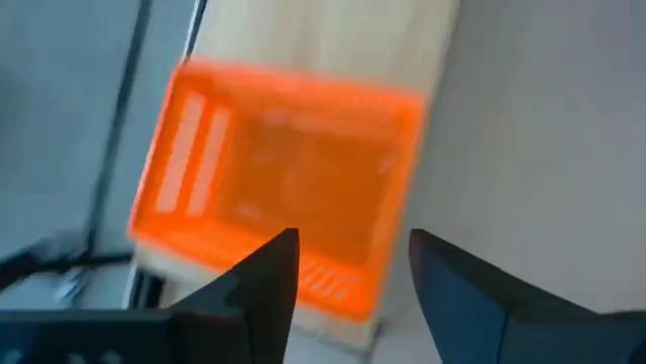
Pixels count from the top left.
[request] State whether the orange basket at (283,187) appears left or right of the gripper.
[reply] Left for the orange basket at (283,187).
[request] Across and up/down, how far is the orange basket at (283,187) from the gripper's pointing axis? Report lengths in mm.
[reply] You'd move 42 millimetres to the left and 29 millimetres down.
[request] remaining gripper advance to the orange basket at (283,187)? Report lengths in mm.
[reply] Approximately 131 millimetres.
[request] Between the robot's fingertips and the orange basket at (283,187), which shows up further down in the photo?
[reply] In the photo, the robot's fingertips appear further down.
